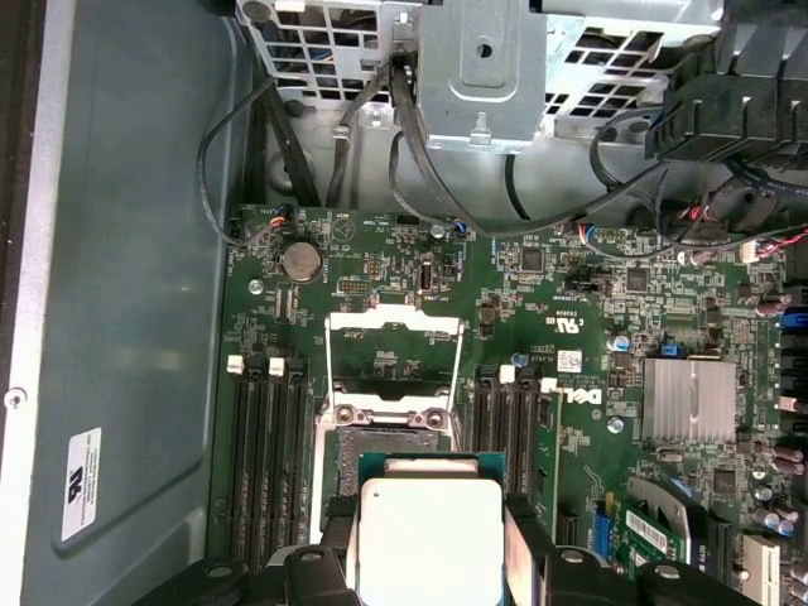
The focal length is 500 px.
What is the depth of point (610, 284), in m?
0.269
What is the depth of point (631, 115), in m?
0.266
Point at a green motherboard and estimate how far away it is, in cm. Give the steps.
Position in the image: (564, 331)
Edges: (219, 385), (775, 400)
Span in pixels = √((775 − 219)² + (400 − 385)²) = 556 px
Actual span ≈ 29.8 cm
Depth = focal length × actual span ÷ span in pixels = 500 × 29.8 ÷ 556 = 26.8 cm
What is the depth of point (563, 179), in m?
0.286
